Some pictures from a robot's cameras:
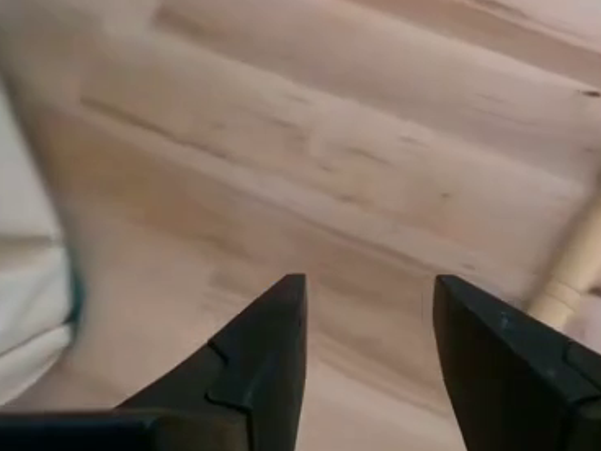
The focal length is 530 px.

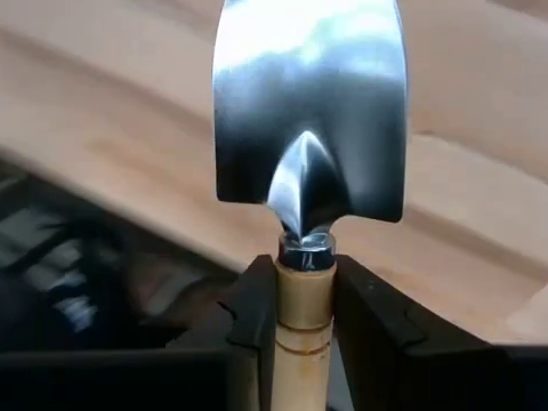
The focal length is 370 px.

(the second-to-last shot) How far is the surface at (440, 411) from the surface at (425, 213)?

About 9.4 cm apart.

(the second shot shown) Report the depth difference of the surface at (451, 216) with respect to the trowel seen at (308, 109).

The surface at (451, 216) is 10.4 cm farther back.

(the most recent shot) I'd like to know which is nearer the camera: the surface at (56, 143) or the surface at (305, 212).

The closer one is the surface at (305, 212).

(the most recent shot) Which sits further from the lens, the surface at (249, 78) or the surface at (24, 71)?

My answer is the surface at (24, 71).

